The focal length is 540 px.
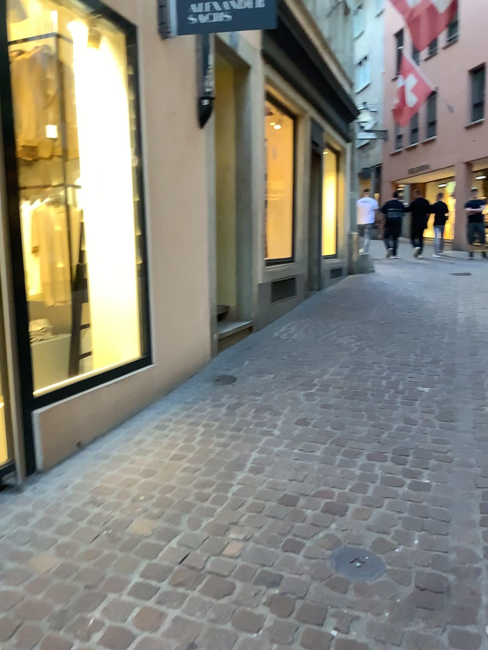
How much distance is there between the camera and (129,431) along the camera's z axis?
323cm

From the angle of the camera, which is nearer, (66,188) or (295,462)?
(295,462)

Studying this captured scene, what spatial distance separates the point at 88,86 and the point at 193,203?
45.4 inches

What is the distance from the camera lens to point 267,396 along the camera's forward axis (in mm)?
3879

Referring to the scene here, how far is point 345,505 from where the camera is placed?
2350 millimetres

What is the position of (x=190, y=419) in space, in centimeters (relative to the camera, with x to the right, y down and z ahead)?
(-33, 65, 346)

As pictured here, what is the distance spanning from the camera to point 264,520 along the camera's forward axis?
225 centimetres

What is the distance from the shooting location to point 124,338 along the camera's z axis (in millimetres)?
3754

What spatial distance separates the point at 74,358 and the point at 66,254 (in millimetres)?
898

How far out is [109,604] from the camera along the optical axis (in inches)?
69.2

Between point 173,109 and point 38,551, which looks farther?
point 173,109

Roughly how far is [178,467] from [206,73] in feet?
10.4

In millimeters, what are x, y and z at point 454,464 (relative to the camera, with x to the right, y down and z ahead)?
(1056, 732, 2697)

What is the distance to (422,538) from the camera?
210cm

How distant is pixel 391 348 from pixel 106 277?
2687mm

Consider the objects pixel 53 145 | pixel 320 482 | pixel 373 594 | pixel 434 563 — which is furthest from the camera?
pixel 53 145

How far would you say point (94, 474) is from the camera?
268 centimetres

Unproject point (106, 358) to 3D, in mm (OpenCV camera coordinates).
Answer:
(-960, 283, 3816)

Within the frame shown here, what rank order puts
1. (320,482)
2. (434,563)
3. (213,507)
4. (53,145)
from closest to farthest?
(434,563) → (213,507) → (320,482) → (53,145)

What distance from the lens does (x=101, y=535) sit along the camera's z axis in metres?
2.15

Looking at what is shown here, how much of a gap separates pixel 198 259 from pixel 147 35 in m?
1.69

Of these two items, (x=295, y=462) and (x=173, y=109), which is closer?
(x=295, y=462)

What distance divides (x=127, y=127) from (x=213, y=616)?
2.93 metres
